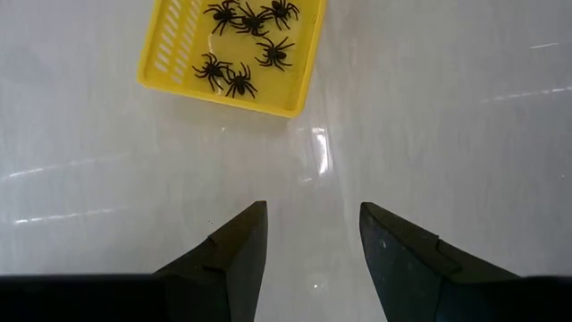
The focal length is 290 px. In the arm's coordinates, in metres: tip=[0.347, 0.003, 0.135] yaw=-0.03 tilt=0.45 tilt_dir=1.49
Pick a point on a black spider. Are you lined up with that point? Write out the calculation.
Black spider: at (274, 55)
Going straight down, the gripper lands at: (297, 202)
Gap right in the picture: about -0.019 m
Gap up in the picture: about 0.125 m
Picture right, in the arm's axes = (cos(yaw), sin(yaw)) = (cos(-0.03), sin(-0.03)) = (1.000, -0.030)
Picture up, in the arm's axes = (-sin(yaw), cos(yaw)) = (0.030, 1.000)
Move = gap right * picture right + gap up * picture up = -0.019 * (1.000, -0.030) + 0.125 * (0.030, 1.000) = (-0.015, 0.126) m
Goal = tip + move = (0.347, 0.003) + (-0.015, 0.126) = (0.332, 0.129) m
Length of the move = sqrt((-0.015)^2 + 0.126^2) = 0.127 m
Lined up (within 0.02 m)? 0.127 >= 0.02, so no
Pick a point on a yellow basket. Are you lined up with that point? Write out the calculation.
Yellow basket: at (180, 40)
Going straight down, the gripper lands at: (297, 202)
Gap right in the picture: about -0.092 m
Gap up in the picture: about 0.126 m
Picture right, in the arm's axes = (cos(yaw), sin(yaw)) = (cos(-0.03), sin(-0.03)) = (1.000, -0.030)
Picture up, in the arm's axes = (-sin(yaw), cos(yaw)) = (0.030, 1.000)
Move = gap right * picture right + gap up * picture up = -0.092 * (1.000, -0.030) + 0.126 * (0.030, 1.000) = (-0.088, 0.129) m
Goal = tip + move = (0.347, 0.003) + (-0.088, 0.129) = (0.259, 0.132) m
Length of the move = sqrt((-0.088)^2 + 0.129^2) = 0.156 m
Lined up (within 0.02 m)? 0.156 >= 0.02, so no
